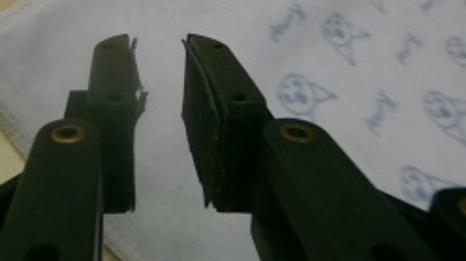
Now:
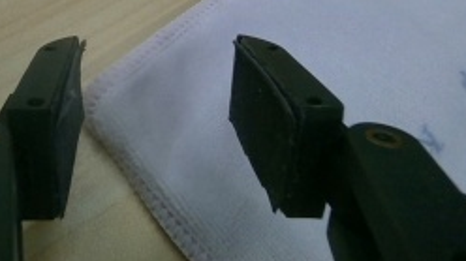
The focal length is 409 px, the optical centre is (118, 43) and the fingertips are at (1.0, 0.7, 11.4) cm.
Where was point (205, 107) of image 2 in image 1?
[64, 60]
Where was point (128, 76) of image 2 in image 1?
out of view
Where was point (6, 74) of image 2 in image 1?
out of view
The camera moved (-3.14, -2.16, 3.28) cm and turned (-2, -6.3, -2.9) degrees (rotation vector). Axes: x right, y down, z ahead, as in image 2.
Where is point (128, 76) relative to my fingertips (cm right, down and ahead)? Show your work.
Same point in image 1: out of view, so can't triangulate
Estimated depth ~ 12.6 cm
Right of the camera = (x - centre x) * depth / focal length = (128 - 118) * 12.6 / 409 = 0.3 cm
Down from the camera = (y - centre y) * depth / focal length = (76 - 43) * 12.6 / 409 = 1.0 cm
Offset = (right, down, depth) - fingertips = (0.3, 1.0, 12.6) - (1.0, 0.7, 11.4) = (-0.7, 0.3, 1.2) cm
Between the fingers? maybe
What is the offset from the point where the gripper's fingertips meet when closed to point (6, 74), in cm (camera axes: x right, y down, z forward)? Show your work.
Same point in image 1: out of view, so can't triangulate
Estimated depth ~ 13.0 cm
Right of the camera = (x - centre x) * depth / focal length = (6 - 118) * 13.0 / 409 = -3.6 cm
Down from the camera = (y - centre y) * depth / focal length = (74 - 43) * 13.0 / 409 = 1.0 cm
Offset = (right, down, depth) - fingertips = (-3.6, 1.0, 13.0) - (1.0, 0.7, 11.4) = (-4.6, 0.3, 1.6) cm
Between the fingers? no
